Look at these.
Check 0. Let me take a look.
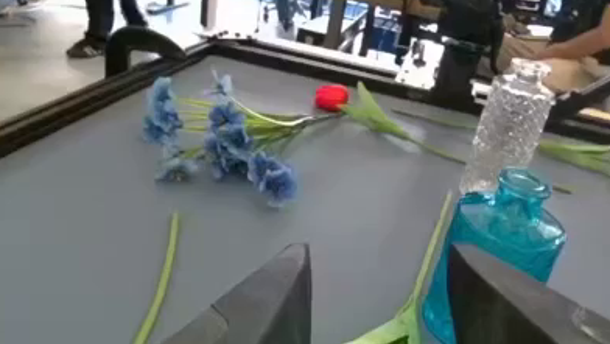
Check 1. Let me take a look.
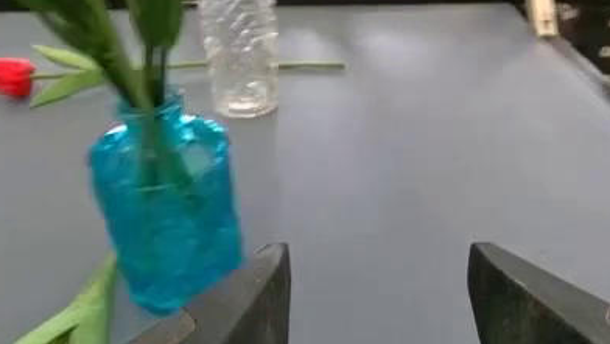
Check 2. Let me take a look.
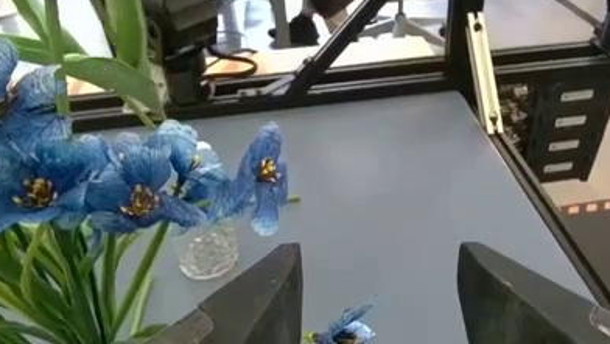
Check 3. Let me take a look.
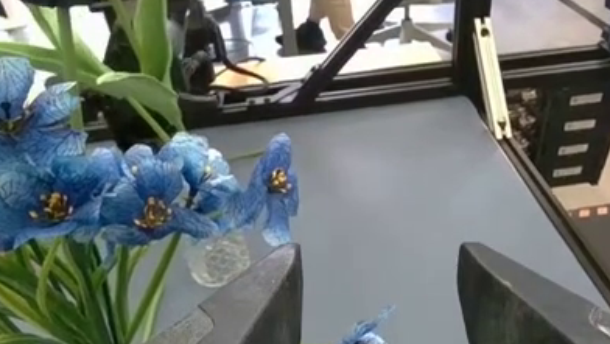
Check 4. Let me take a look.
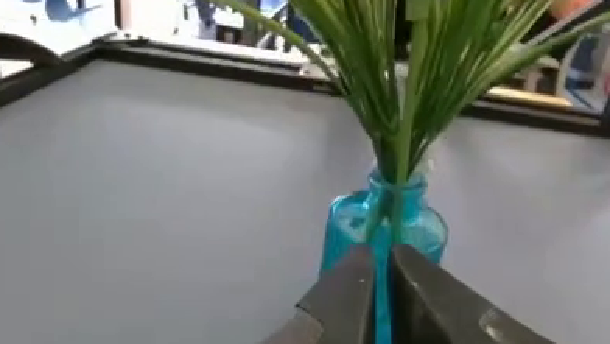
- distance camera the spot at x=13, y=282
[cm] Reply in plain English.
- Roughly 30.9 cm.
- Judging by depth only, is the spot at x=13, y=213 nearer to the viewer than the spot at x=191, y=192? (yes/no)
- yes
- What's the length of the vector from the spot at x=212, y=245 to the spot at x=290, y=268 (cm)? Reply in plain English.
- They're about 6.0 cm apart.
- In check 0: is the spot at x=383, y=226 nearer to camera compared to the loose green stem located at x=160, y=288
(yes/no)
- no
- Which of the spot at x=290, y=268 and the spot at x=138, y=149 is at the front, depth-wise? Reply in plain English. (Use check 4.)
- Going with the spot at x=290, y=268.
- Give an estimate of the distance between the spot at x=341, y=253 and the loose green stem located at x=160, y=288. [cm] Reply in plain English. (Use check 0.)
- approx 13.2 cm
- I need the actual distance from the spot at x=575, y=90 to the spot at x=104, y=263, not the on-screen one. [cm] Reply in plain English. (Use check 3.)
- I'd say 67.2 cm.
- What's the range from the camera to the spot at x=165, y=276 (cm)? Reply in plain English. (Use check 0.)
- It's about 32.4 cm away.
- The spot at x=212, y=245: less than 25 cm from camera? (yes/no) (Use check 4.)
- no
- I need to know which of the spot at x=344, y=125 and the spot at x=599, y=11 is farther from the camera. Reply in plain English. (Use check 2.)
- The spot at x=599, y=11, I'd say.
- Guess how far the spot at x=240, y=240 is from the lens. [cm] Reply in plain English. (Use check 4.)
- Somewhere near 37.6 cm.
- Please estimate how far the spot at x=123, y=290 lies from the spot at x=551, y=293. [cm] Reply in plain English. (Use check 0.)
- Estimated: 28.0 cm.
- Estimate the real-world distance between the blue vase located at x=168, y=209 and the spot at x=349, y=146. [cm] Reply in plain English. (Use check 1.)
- Roughly 18.3 cm.
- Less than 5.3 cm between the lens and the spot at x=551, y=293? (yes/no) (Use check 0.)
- no
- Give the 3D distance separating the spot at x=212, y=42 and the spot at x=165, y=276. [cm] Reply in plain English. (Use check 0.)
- approx 51.3 cm
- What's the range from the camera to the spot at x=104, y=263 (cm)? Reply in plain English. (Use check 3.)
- The camera is 18.2 cm from the spot at x=104, y=263.
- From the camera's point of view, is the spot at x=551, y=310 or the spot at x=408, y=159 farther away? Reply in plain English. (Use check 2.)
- Looks like the spot at x=408, y=159.
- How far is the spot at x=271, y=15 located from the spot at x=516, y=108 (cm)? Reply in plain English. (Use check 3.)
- About 235.4 cm apart.
